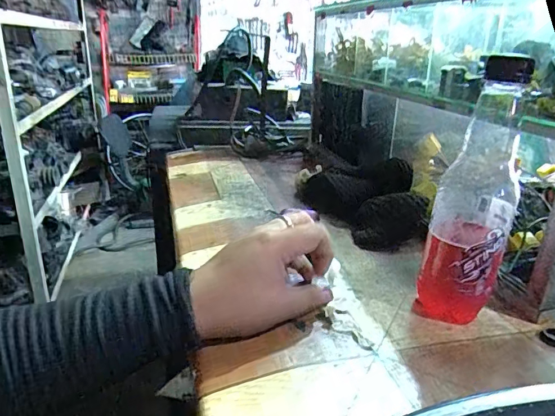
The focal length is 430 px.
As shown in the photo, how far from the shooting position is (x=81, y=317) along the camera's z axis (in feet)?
0.96

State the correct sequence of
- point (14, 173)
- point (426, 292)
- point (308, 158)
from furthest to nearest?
point (14, 173) > point (308, 158) > point (426, 292)

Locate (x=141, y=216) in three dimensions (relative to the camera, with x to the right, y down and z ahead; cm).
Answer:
(-79.1, 5.1, 249.8)

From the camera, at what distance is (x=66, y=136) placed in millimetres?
2227

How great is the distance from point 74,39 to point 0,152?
1.09 metres

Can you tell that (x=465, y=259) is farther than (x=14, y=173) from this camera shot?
No

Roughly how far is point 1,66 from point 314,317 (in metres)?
1.46

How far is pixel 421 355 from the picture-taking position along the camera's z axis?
0.30 metres

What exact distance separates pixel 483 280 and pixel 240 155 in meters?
0.54

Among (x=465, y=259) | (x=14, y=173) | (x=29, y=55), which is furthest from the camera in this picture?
(x=29, y=55)

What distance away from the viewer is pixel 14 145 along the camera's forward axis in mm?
1464

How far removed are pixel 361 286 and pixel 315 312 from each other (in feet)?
0.22

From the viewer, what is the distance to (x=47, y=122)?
2.43 metres

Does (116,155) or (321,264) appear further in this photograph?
(116,155)

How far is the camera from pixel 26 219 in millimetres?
1439

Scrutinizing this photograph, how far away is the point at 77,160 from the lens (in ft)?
7.19

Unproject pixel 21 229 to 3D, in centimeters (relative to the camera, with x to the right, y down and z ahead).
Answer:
(-82.9, 6.8, 139.7)

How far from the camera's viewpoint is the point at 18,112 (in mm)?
1436

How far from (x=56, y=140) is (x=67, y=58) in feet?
1.95

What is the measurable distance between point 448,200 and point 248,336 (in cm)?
19.1

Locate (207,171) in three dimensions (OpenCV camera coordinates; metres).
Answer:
(-0.115, -0.059, 0.705)

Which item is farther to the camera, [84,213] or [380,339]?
[84,213]

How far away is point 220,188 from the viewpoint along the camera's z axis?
611mm
